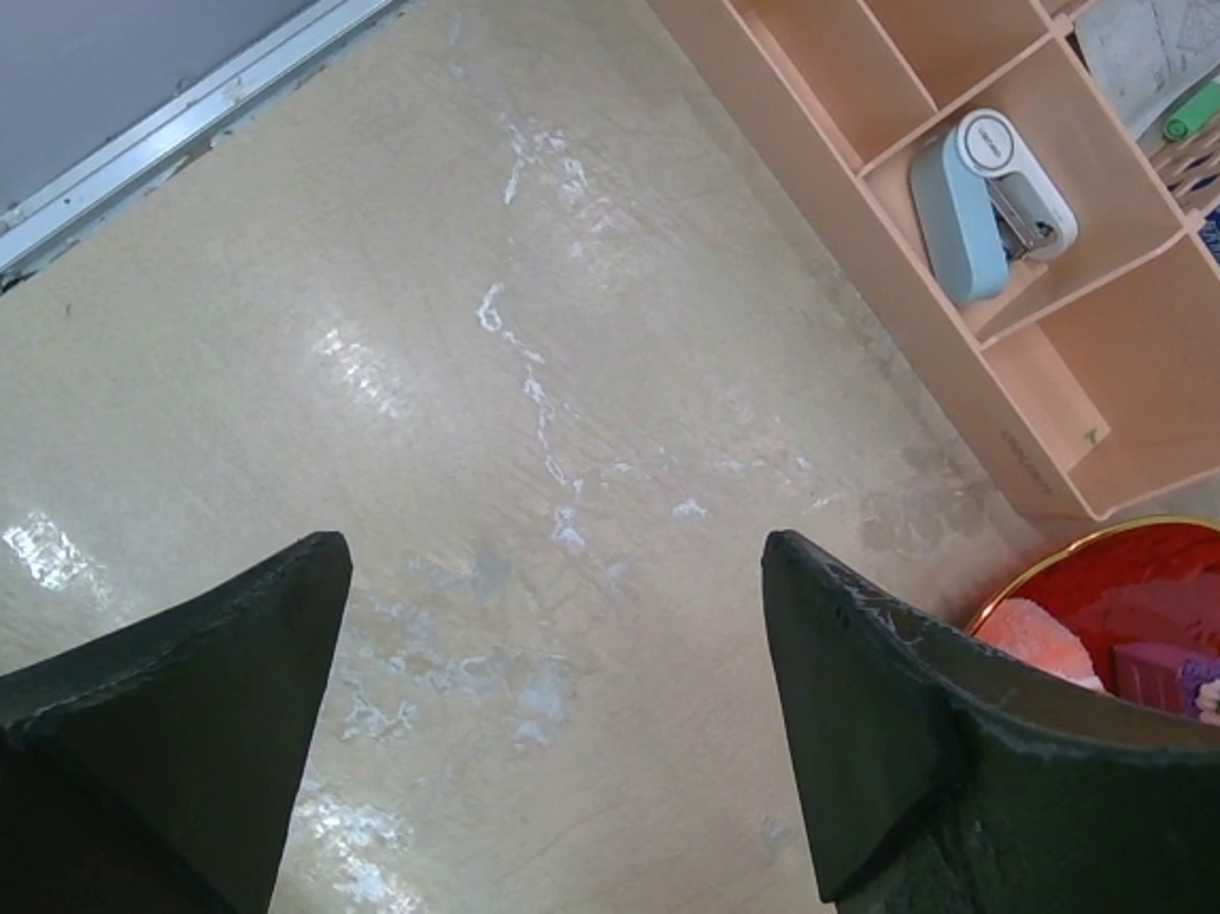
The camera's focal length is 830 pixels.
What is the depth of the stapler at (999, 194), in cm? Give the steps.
Real size ≈ 4.8 cm
Endpoints: (927, 243), (1040, 167)
Size in pixels = √((1040 - 927)² + (243 - 167)²) = 136 px
Distance from the camera = focal length · real size / size in pixels = 830 · 4.8 / 136 = 29.3 cm
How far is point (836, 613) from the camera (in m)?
0.104
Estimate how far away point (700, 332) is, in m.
0.330
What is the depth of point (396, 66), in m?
0.312
